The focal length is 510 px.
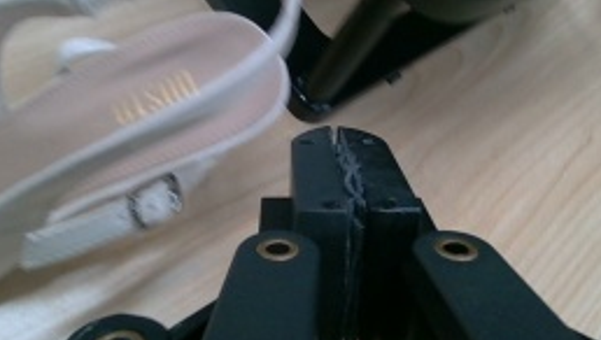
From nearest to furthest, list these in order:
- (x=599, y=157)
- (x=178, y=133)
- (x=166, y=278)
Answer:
(x=178, y=133) → (x=166, y=278) → (x=599, y=157)

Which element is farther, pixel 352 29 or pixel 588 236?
pixel 588 236

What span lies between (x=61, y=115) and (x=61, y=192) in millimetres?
30

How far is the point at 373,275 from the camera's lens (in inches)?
3.37

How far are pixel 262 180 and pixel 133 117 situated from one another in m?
0.082

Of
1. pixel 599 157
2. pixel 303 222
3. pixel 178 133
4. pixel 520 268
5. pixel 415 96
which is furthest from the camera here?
pixel 599 157

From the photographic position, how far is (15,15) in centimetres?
14.4

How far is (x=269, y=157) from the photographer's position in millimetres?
240

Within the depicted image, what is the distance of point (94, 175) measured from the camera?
0.149 meters

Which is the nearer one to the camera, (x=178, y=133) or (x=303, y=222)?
(x=303, y=222)

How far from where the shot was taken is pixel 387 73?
0.274 meters

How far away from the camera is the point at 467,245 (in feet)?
0.254

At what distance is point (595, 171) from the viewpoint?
321mm

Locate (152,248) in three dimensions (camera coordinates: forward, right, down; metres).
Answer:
(0.204, -0.060, 0.032)

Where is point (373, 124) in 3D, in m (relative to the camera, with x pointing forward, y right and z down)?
(0.271, 0.039, -0.024)

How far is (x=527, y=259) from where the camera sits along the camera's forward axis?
27.3 cm

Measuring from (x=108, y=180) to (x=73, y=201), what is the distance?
12 mm

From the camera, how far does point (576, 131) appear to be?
1.081 feet

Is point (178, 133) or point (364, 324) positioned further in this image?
point (178, 133)

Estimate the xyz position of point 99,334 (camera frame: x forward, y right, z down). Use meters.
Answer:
(0.060, -0.024, 0.020)

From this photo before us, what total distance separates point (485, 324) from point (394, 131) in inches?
8.63

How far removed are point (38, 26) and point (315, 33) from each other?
13.3 cm

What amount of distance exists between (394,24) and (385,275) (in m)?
0.230
